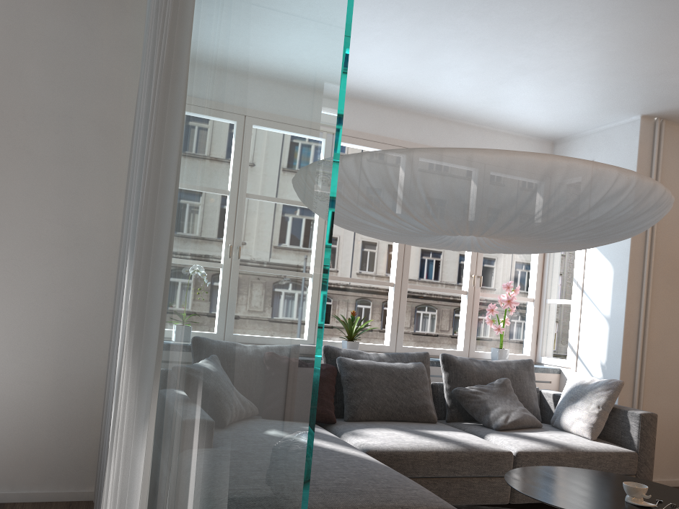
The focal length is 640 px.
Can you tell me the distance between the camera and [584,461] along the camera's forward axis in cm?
381

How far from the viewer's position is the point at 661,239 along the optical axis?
4.90 m

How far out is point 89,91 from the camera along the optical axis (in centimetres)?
342

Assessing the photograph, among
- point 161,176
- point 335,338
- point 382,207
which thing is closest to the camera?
point 161,176

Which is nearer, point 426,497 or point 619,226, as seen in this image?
point 619,226

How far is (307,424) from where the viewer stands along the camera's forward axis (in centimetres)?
79

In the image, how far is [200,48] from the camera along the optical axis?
82.2 inches

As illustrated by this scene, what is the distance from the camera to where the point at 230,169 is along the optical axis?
4.69 ft

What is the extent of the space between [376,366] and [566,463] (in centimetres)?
130

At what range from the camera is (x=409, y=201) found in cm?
213

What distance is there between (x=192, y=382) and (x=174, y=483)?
31 centimetres

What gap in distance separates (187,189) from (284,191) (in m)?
1.12

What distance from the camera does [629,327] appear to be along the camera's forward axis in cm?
475

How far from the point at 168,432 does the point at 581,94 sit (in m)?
3.84

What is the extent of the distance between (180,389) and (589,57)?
3.33 metres

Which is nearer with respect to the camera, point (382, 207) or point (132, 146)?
point (382, 207)

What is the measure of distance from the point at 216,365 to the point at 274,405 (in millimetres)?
443

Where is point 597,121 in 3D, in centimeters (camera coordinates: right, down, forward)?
(203, -104, 510)

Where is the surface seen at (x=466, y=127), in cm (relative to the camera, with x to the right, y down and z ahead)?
(106, -106, 542)

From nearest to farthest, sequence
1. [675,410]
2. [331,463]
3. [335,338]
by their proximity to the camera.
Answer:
1. [331,463]
2. [675,410]
3. [335,338]

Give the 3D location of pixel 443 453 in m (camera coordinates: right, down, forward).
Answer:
(0.57, 1.10, 3.47)

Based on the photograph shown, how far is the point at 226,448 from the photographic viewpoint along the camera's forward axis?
118 centimetres

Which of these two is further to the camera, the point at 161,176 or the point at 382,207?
the point at 382,207
